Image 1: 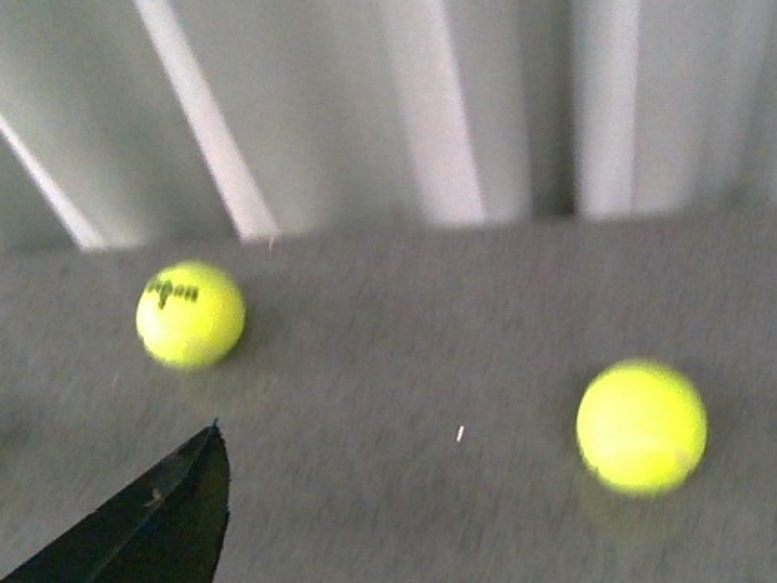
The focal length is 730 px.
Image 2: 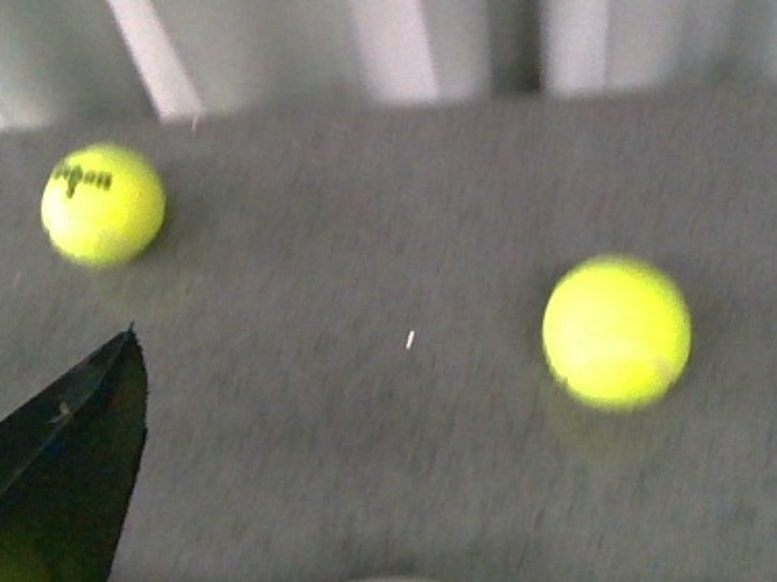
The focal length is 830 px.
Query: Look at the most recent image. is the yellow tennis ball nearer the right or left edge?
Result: right
